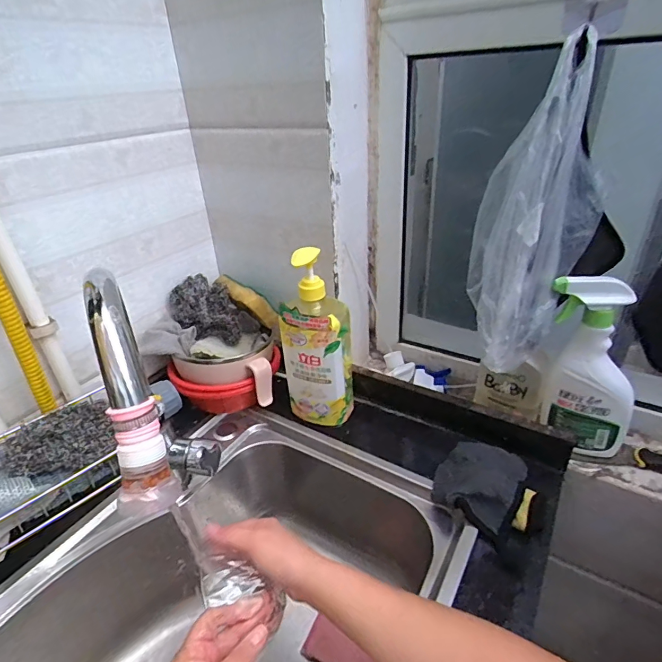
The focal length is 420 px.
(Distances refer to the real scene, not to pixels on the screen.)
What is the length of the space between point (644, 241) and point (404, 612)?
3.293ft

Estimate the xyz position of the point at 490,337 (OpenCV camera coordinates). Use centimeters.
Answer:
(19.8, 0.8, 52.7)

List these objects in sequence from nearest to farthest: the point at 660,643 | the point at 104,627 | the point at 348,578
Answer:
the point at 348,578 < the point at 104,627 < the point at 660,643

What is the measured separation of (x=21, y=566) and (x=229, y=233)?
514mm

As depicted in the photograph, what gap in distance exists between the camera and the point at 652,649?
63.1 centimetres

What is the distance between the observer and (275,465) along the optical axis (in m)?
0.649

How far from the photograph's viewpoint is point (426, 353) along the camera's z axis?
0.743 metres

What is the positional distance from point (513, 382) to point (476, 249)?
18.4 cm

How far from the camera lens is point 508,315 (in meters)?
0.507

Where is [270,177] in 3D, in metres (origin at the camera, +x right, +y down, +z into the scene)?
(-0.087, -0.218, 0.604)

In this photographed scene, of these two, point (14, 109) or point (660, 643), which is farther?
point (660, 643)

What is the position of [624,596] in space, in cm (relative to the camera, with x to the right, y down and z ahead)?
(43.4, 39.2, 62.5)

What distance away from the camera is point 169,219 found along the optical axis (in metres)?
0.662

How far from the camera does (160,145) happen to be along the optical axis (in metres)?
0.611

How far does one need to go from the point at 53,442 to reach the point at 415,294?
48.06 inches

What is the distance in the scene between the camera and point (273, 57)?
20.50 inches

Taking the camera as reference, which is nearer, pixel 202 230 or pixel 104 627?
pixel 104 627

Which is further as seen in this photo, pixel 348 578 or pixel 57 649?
pixel 57 649

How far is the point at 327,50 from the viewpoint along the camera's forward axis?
485mm

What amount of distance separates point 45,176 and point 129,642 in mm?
606

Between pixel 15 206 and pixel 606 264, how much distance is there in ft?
2.339

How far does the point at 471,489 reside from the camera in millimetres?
496

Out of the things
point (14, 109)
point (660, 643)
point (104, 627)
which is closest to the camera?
point (14, 109)
